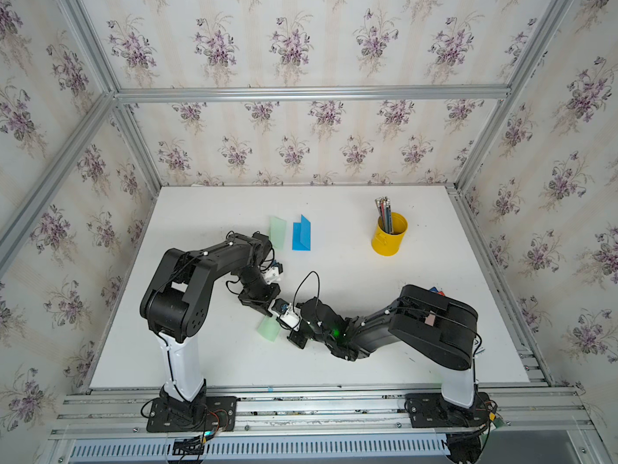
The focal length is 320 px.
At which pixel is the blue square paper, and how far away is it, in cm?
(301, 236), 103.2 cm
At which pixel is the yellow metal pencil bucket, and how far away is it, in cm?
(383, 243), 97.0 cm
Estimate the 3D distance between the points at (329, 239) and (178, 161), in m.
0.628
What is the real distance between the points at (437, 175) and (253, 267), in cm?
87.1
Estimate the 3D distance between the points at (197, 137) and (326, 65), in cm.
50.3
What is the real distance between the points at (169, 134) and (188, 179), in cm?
20.0
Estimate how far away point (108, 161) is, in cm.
94.9
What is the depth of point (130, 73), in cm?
93.6
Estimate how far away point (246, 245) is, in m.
0.701
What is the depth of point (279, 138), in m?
1.122
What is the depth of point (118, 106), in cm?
95.8
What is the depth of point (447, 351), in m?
0.474
